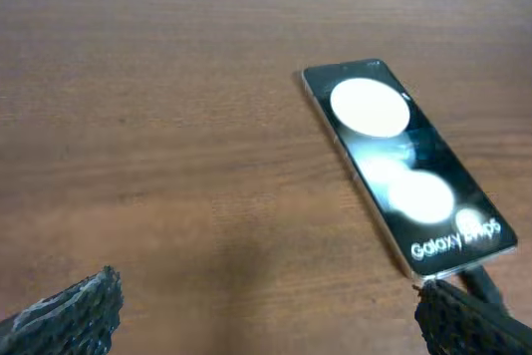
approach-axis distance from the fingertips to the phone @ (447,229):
3.1 in.
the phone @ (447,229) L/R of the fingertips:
Right.
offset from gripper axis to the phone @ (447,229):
3.8 in to the right, then 1.3 in down.
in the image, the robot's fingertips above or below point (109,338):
Above.
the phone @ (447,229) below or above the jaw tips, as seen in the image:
Above.
